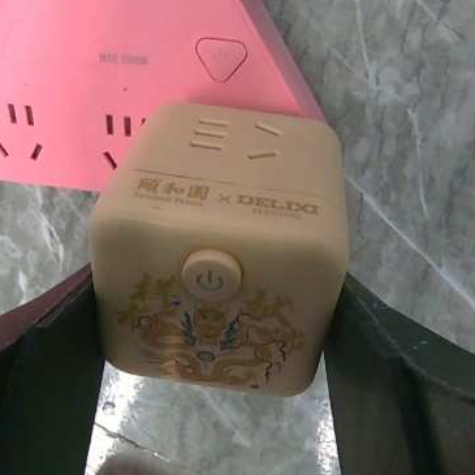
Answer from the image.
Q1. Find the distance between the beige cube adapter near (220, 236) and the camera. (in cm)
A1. around 10.4 centimetres

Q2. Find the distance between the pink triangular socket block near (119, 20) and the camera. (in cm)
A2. around 15.4 centimetres

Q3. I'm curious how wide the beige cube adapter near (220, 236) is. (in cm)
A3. around 5.5 centimetres

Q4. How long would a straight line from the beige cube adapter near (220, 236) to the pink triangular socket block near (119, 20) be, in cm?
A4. around 8.7 centimetres

